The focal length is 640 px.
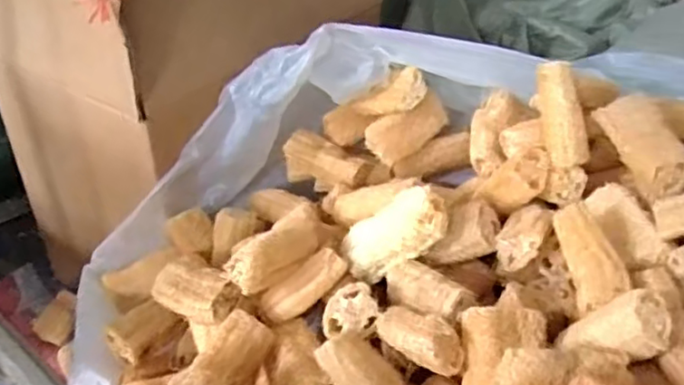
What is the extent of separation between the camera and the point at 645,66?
96.3cm

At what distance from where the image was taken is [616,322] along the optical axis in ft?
1.874

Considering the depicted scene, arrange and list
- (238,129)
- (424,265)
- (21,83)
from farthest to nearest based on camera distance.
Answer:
(21,83) > (238,129) > (424,265)

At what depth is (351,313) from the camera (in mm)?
691

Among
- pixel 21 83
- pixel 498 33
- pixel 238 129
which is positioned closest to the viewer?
pixel 238 129

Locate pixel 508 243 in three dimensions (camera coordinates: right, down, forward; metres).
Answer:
(0.187, 0.057, 0.722)

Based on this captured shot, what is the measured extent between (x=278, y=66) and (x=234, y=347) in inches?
15.07

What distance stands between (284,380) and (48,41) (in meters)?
0.592

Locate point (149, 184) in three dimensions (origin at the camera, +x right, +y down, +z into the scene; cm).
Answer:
(-27.9, -1.2, 93.3)

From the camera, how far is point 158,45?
2.878 ft

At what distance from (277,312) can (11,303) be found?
31.02 inches

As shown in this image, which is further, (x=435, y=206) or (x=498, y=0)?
(x=498, y=0)

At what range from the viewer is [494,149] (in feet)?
2.768

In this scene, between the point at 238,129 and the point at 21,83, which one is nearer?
the point at 238,129

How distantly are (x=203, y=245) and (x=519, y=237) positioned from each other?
47.5 cm

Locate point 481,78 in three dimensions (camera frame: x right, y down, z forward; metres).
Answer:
(0.193, -0.158, 0.888)

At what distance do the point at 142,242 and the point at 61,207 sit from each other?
0.286 metres

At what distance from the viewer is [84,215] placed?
1099 mm

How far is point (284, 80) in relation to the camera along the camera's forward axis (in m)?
0.862

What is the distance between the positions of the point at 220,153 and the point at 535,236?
467 mm

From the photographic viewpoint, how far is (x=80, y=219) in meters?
1.112

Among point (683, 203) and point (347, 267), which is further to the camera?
point (347, 267)

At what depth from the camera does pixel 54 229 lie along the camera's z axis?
120.8 cm
